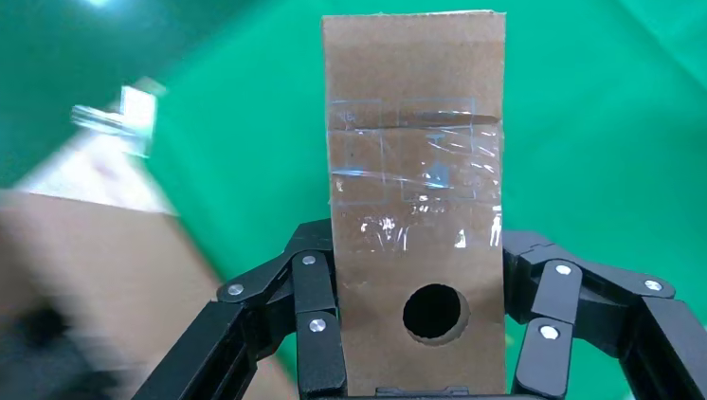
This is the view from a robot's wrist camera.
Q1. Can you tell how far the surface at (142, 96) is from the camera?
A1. The depth is 0.49 metres.

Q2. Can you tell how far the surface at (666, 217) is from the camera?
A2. The depth is 0.45 metres.

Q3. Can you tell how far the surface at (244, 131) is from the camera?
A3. The depth is 0.48 metres.

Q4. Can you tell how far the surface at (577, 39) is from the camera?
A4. The depth is 0.47 metres.

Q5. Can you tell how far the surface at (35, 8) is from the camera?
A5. The depth is 0.51 metres.

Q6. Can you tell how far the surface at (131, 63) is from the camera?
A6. The depth is 0.50 metres.

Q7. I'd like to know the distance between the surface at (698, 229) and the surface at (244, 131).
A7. I'd say 0.53 metres.

